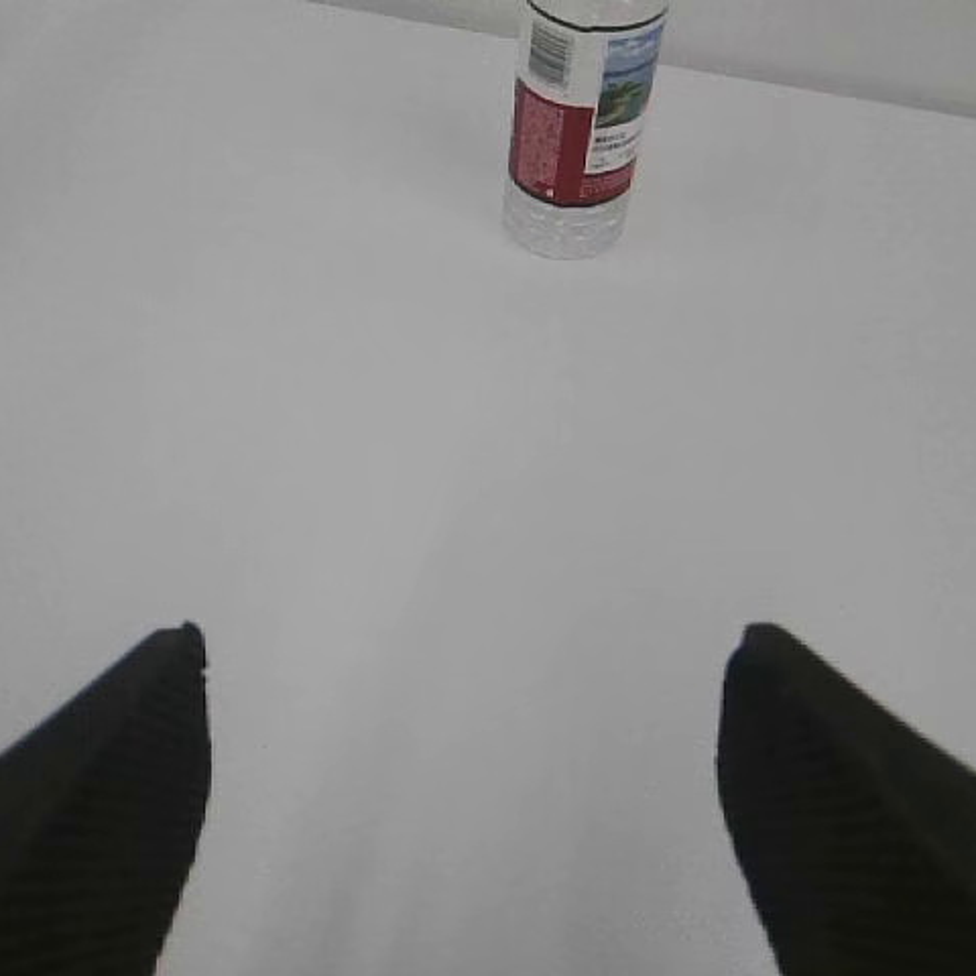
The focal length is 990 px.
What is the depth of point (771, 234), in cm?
52.2
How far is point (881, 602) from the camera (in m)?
0.38
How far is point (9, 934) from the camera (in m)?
0.07
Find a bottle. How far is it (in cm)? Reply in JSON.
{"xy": [590, 51], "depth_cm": 41.5}
